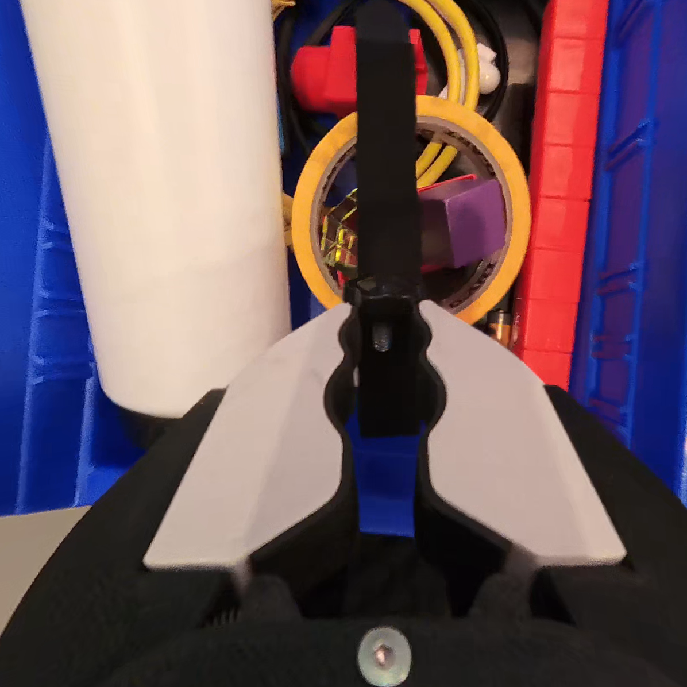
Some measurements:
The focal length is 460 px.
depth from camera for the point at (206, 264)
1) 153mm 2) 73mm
1

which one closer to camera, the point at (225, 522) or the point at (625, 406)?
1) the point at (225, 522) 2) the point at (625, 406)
1

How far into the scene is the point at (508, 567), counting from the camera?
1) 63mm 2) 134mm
1

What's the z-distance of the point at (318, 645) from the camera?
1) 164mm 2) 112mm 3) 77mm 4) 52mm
4

